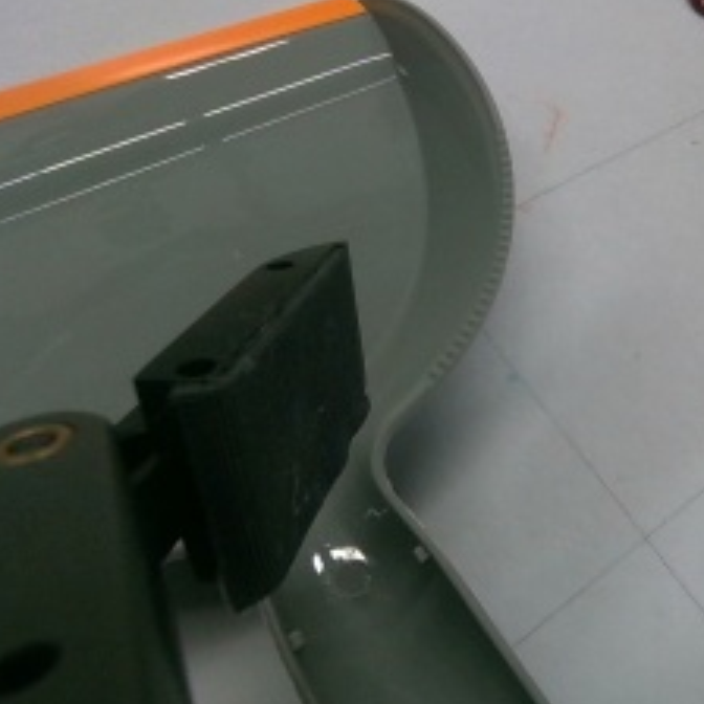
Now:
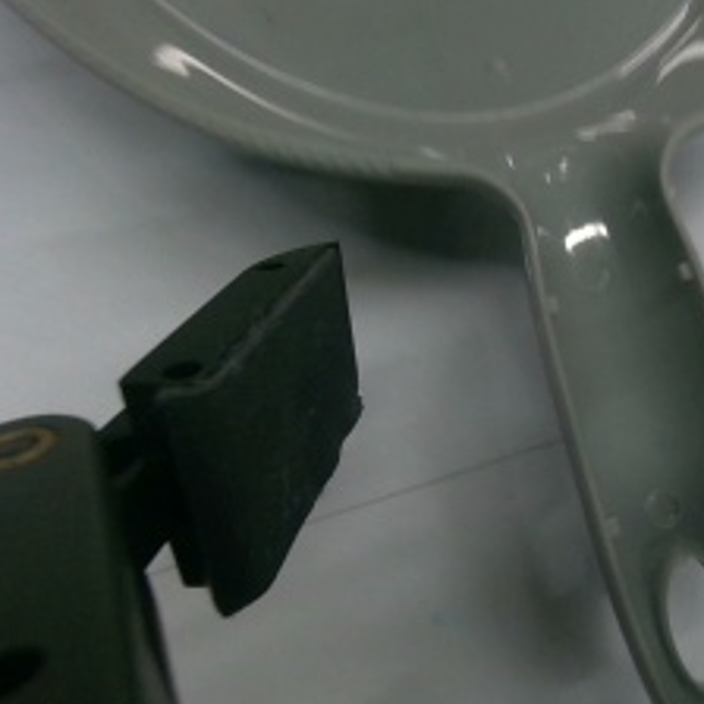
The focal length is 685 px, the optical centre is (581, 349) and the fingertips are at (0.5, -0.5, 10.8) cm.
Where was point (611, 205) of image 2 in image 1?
[349, 516]
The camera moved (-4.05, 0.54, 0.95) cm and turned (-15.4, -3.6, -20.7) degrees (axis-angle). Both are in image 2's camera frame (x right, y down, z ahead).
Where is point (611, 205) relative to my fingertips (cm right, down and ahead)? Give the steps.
Match in image 1: (349, 516)
Lens distortion: small
Corrected for the turn = (349, 516) rotated by (15.4, 3.6, 20.7) degrees = (388, 250)
Parallax in x = 388 - 611 = -223 px
Pixels from centre = 388 - 581 = -193 px
Depth = (focal length · move right - pixels from centre · move ahead) / parallax = (685 · (-4.05) - (-193) · 0.95) / (-223) = (-2774.25 - (-183.35)) / (-223) = -2590.9 / (-223) = 11.6 cm
Right of the camera = (x - centre x) · depth / focal length = (611 - 581) · 11.6 / 685 = 0.5 cm
Down from the camera = (y - centre y) · depth / focal length = (205 - 349) · 11.6 / 685 = -2.4 cm
From the fingertips = (right, down, depth) - fingertips = (0.5, -2.4, 11.6) - (0.5, -0.5, 10.8) = (0.0, -1.9, 0.8) cm
If I closed now, would that point be between the fingertips? maybe
